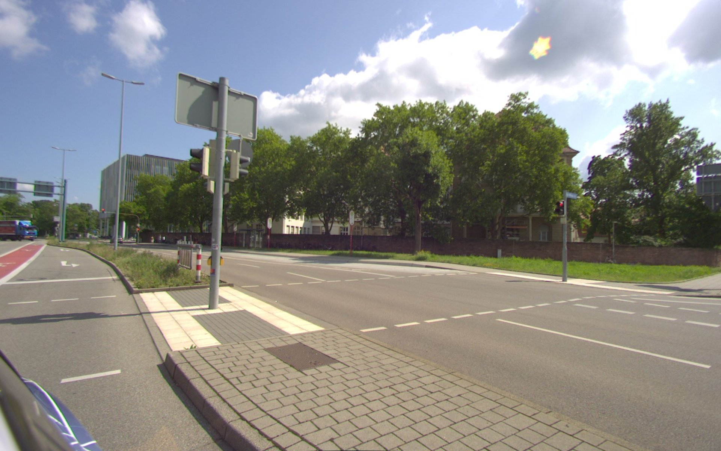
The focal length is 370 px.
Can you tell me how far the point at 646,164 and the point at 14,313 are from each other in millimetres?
64960

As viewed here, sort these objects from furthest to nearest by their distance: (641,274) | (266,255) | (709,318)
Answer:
(266,255)
(641,274)
(709,318)

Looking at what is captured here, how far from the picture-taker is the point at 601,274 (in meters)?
16.9

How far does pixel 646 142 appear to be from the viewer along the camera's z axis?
166 feet

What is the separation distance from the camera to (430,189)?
1124 inches

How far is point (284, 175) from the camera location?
5019 cm

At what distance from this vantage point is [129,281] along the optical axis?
442 inches

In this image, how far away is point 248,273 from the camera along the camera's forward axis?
1490cm

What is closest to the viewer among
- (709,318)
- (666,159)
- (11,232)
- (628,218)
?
(709,318)

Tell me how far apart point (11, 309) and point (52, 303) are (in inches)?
27.1

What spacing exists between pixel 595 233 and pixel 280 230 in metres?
63.3

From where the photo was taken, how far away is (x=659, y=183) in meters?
53.3

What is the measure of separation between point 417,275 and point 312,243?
39.4 metres

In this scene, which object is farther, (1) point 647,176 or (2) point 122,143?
(1) point 647,176

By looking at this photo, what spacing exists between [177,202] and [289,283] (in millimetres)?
60737

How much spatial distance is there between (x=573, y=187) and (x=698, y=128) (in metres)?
24.8

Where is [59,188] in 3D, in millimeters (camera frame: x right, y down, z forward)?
(-35363, -4101, 44882)

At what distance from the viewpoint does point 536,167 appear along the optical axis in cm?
4087

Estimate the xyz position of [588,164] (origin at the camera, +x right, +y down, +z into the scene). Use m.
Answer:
(46.83, -11.76, 75.17)

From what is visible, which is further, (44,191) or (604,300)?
(44,191)

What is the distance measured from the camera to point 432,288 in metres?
11.3

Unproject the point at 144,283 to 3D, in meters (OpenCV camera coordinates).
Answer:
(-5.77, 1.59, 10.26)
